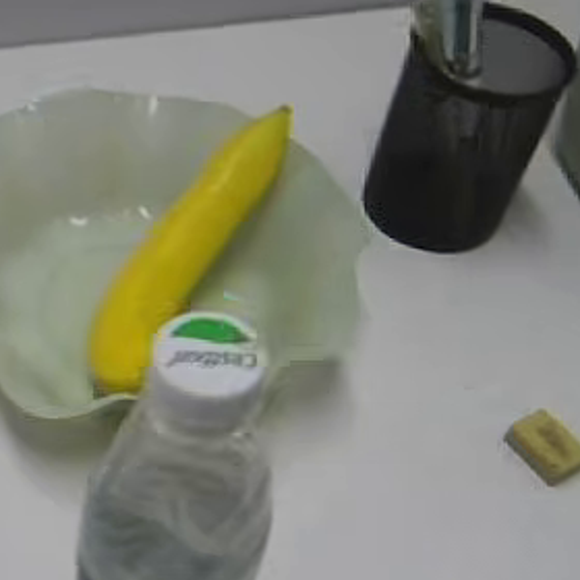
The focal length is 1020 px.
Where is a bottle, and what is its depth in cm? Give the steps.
Pixel: (179, 508)
Edges: (87, 495), (268, 531)
Span in pixels = sqrt((268 - 87)^2 + (531 - 495)^2) = 185 px
Real span ≈ 5.5 cm
Distance = focal length * real span / span in pixels = 1020 * 5.5 / 185 = 30.3 cm
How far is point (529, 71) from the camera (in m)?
0.513
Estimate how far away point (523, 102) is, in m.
0.478
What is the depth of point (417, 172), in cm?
52.3
